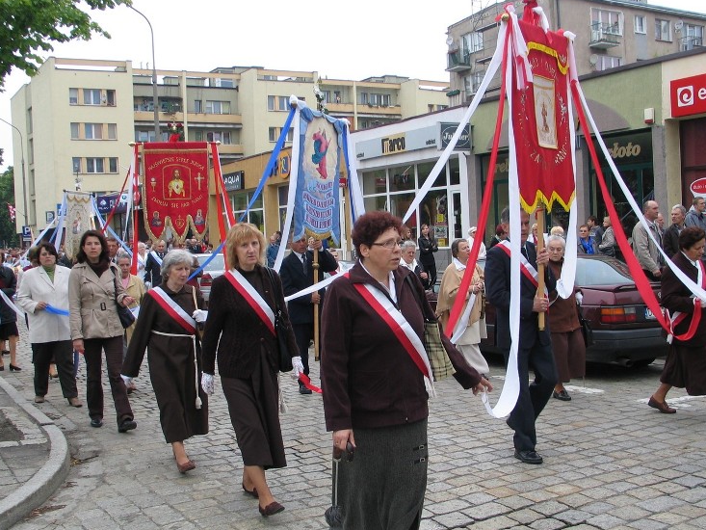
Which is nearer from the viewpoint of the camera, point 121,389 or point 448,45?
point 121,389

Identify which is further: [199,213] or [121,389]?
[199,213]

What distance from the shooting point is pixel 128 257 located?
408 inches

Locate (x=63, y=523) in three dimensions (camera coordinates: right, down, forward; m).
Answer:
(-1.88, 1.68, 5.23)

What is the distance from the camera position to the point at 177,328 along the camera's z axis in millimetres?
6416

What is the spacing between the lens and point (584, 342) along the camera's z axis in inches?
328

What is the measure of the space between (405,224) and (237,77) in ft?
234

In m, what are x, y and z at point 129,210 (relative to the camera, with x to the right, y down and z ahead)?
(-3.97, -0.97, 14.36)

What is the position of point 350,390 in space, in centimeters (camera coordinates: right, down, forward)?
(-1, 62, 398)

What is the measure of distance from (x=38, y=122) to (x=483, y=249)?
5666 cm

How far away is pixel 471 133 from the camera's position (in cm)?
2340

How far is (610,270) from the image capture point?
1018 centimetres

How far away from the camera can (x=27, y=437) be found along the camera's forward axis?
709 centimetres

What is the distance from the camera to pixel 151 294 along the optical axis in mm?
6393

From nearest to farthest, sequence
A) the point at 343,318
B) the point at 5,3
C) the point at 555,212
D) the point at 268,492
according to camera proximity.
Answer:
the point at 343,318
the point at 268,492
the point at 5,3
the point at 555,212

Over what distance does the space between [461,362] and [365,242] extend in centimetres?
87

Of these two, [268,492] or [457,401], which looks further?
[457,401]

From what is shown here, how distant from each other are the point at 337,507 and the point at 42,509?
2.64m

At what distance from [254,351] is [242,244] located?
730mm

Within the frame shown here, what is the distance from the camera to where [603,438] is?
6788 mm

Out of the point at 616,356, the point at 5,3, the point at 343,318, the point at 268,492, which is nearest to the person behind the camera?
the point at 343,318

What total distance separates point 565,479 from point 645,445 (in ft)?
3.92

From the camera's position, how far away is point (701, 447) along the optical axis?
20.9 feet
